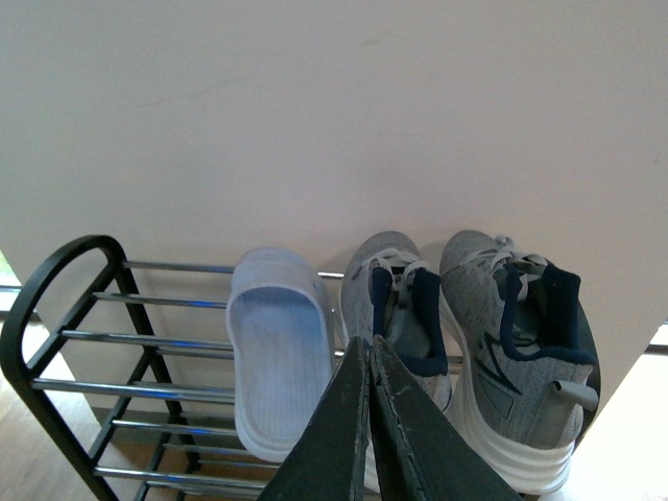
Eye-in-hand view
What distance separates the pale wall at (334,116) from the camera? No need to be exact.
43 cm
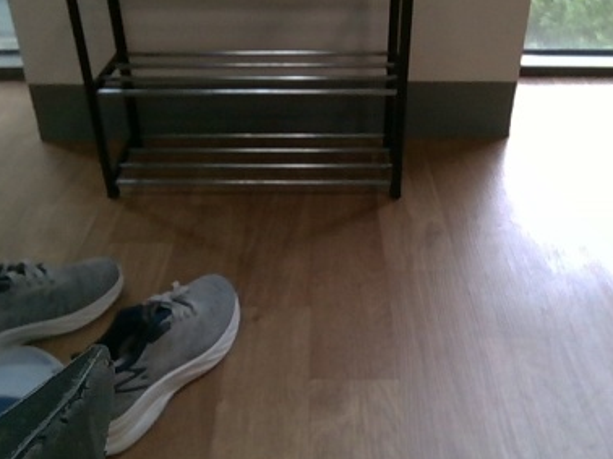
What distance separates the spot at (8,325) from the camera? No need to be exact.
76 cm
